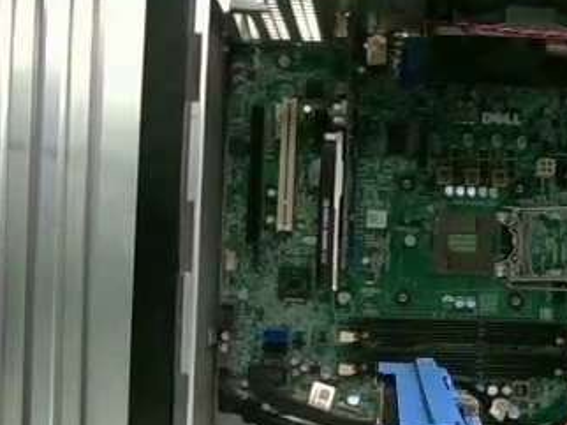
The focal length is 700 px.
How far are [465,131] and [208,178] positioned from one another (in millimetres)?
172

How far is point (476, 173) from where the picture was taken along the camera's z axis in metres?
0.448

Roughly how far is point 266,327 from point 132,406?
16.0 cm

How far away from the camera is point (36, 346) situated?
499 mm

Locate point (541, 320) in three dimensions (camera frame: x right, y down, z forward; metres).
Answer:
(0.169, 0.071, 0.437)

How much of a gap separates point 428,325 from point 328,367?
71 millimetres

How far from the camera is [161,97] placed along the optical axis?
318mm

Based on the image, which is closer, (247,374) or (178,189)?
(178,189)

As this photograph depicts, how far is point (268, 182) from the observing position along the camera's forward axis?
46.4 cm

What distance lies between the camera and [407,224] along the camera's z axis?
45.5 cm

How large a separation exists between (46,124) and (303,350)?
23.4cm

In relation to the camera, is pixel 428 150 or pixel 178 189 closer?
pixel 178 189

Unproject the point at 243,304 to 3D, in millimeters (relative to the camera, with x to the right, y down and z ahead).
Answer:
(-25, 60, 463)

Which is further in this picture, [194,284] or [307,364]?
[307,364]

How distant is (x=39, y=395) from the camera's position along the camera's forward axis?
0.496m

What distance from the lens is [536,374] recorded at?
1.420 ft

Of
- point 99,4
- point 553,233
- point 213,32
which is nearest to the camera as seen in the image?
point 213,32

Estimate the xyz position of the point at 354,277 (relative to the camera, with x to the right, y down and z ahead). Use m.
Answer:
(0.048, 0.043, 0.457)

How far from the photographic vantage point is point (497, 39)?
32.1cm

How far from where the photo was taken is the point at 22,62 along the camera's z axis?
0.513m

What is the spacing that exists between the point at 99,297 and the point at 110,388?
63 mm

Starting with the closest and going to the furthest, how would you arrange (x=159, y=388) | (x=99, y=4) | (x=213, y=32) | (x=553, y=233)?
1. (x=159, y=388)
2. (x=213, y=32)
3. (x=553, y=233)
4. (x=99, y=4)

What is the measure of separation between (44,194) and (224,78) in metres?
0.149
